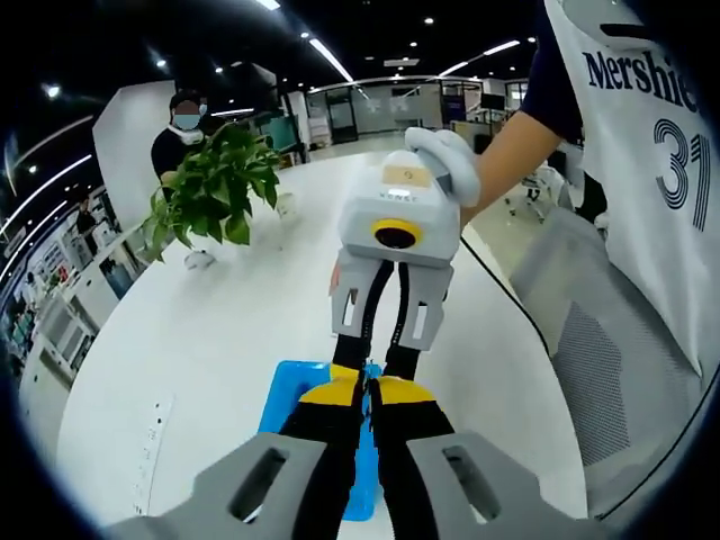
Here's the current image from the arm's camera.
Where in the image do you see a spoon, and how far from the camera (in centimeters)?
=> I can't find the spoon in this picture.
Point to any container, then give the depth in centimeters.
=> <287, 394>, 25 cm
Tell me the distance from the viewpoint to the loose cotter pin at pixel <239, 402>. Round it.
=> I'd need a view that shows the loose cotter pin, and this one doesn't.
